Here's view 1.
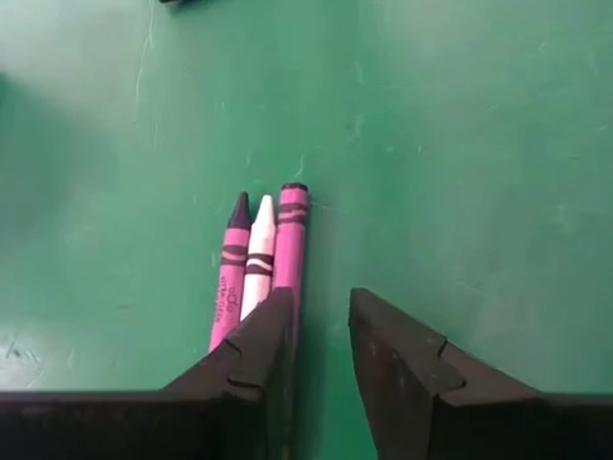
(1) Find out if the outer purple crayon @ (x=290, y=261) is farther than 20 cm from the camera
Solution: no
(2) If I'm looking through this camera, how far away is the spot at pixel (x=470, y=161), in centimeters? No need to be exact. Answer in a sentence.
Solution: In this image, the depth of the spot at pixel (x=470, y=161) is roughly 13 cm.
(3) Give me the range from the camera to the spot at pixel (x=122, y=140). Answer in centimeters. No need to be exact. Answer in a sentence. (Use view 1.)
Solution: The depth of the spot at pixel (x=122, y=140) is 16 cm.
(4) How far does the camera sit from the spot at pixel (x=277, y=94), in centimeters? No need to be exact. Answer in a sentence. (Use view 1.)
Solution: Judging by eye, the spot at pixel (x=277, y=94) is 15 cm from the camera.
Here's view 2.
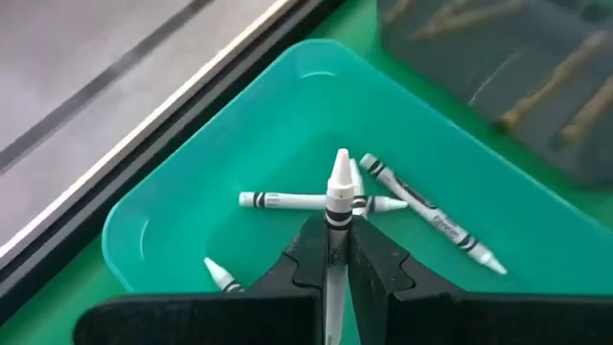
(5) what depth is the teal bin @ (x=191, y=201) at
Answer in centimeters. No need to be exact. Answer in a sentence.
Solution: The depth of the teal bin @ (x=191, y=201) is 16 cm.
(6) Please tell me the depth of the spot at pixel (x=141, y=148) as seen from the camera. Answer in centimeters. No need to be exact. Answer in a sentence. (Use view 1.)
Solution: Along the camera's viewing axis, the spot at pixel (x=141, y=148) is 16 cm out.
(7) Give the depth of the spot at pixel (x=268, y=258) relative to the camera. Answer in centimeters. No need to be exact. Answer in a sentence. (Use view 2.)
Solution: Seen from the camera, the spot at pixel (x=268, y=258) lies at a depth of 17 cm.
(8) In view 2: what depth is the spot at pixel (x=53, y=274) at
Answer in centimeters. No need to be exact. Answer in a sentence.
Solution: Looking through the camera, the spot at pixel (x=53, y=274) is about 18 cm away.
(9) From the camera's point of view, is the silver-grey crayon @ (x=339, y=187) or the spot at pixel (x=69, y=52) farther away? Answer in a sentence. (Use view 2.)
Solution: From the camera's viewpoint, the farther of the spot at pixel (x=69, y=52) and the silver-grey crayon @ (x=339, y=187) is the spot at pixel (x=69, y=52).
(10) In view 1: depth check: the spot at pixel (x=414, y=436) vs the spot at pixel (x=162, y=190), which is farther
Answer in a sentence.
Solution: Of the spot at pixel (x=414, y=436) and the spot at pixel (x=162, y=190), the camera is farther from the spot at pixel (x=162, y=190).
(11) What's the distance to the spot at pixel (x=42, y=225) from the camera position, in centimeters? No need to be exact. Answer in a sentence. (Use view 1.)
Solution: Along the camera's viewing axis, the spot at pixel (x=42, y=225) is 16 cm out.
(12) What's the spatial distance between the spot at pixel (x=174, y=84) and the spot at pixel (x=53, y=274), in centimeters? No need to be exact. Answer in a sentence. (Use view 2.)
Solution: Taking depth into account, the spot at pixel (x=174, y=84) and the spot at pixel (x=53, y=274) are 124 cm apart.
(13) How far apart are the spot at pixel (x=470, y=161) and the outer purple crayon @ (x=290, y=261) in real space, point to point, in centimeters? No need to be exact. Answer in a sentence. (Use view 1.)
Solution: distance from the spot at pixel (x=470, y=161) to the outer purple crayon @ (x=290, y=261) is roughly 6 cm
